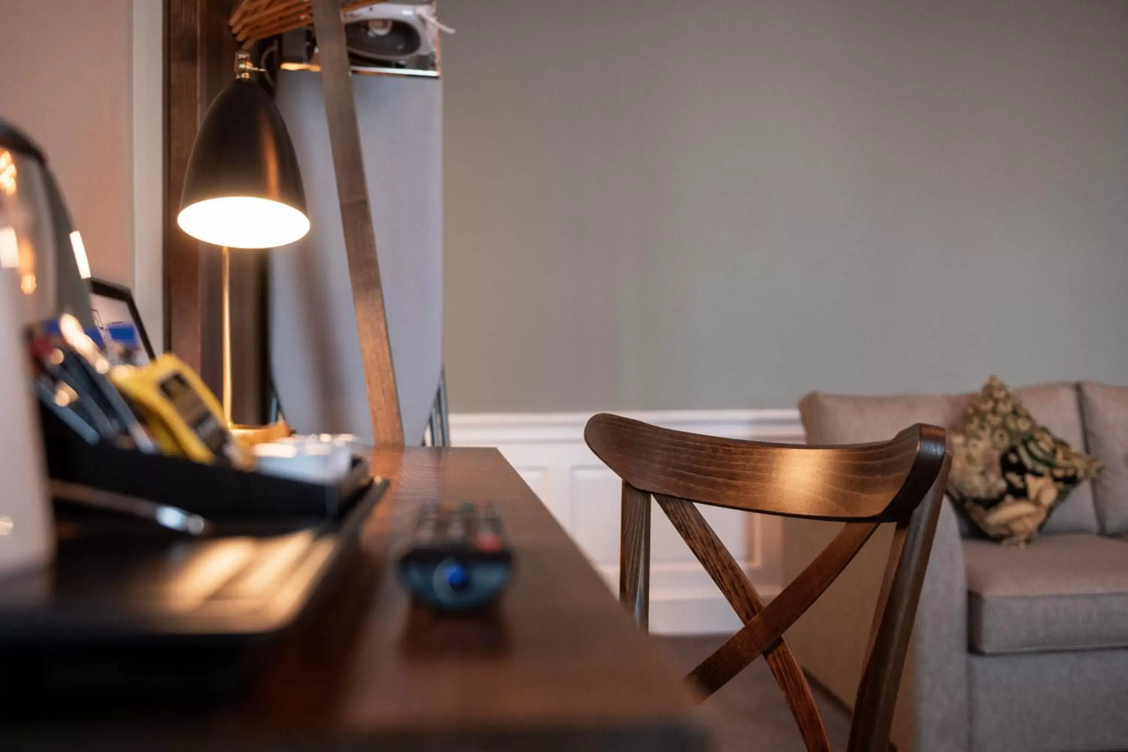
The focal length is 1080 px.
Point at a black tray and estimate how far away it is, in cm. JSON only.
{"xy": [195, 480], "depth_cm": 76.7}
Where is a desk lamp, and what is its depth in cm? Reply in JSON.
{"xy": [240, 186], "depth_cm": 134.4}
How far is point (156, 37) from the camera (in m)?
1.519
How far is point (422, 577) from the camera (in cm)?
74.2
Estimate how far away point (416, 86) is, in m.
1.905
